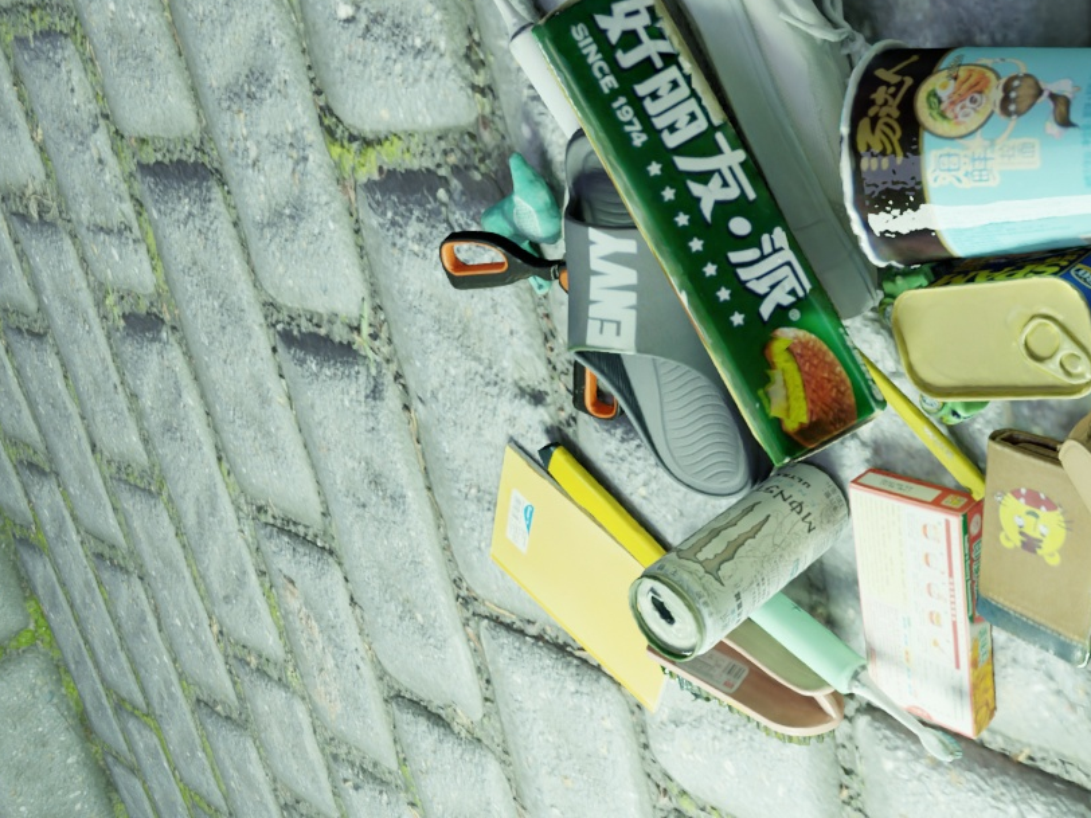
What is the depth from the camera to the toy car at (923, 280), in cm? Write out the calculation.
Opposite edges: (904, 267), (957, 424)
Actual size across the view: about 8.6 cm
Size in the image = sqrt((957 - 904)^2 + (424 - 267)^2) = 166 px
Focal length: about 1230 px
Depth = focal length * actual size / size in the image = 1230 * 8.6 / 166 = 63.7 cm
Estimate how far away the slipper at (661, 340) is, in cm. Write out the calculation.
Opposite edges: (567, 144), (754, 483)
Actual size across the view: about 23.1 cm
Size in the image = sqrt((754 - 567)^2 + (483 - 144)^2) = 387 px
Depth = focal length * actual size / size in the image = 1230 * 23.1 / 387 = 73.4 cm
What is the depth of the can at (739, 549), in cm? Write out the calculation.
Opposite edges: (643, 634), (840, 488)
Actual size across the view: about 14.7 cm
Size in the image = sqrt((840 - 643)^2 + (634 - 488)^2) = 245 px
Depth = focal length * actual size / size in the image = 1230 * 14.7 / 245 = 73.8 cm
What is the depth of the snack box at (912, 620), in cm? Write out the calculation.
Opposite edges: (914, 479), (931, 725)
Actual size across the view: about 14.7 cm
Size in the image = sqrt((931 - 914)^2 + (725 - 479)^2) = 247 px
Depth = focal length * actual size / size in the image = 1230 * 14.7 / 247 = 73.2 cm
